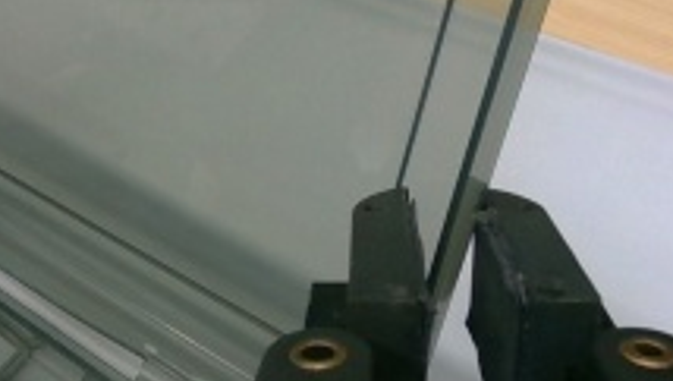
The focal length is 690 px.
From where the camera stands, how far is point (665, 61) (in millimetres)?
238

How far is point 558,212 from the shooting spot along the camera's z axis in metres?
0.179

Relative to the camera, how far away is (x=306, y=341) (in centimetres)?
7.1

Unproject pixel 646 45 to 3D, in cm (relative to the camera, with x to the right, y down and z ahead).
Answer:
(11.4, -5.3, 24.4)

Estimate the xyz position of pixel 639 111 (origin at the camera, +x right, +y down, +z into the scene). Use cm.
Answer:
(8.9, -2.3, 19.6)

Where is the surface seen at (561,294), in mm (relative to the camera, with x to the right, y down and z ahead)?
(24, 11, 72)

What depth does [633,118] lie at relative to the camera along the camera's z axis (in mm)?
195

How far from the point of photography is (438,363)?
0.520 ft

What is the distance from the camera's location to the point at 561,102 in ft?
0.666

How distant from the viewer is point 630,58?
242 millimetres

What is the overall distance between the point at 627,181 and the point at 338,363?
14.0cm

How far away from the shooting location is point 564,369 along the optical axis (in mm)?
73

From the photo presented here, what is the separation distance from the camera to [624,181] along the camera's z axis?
18.2 centimetres
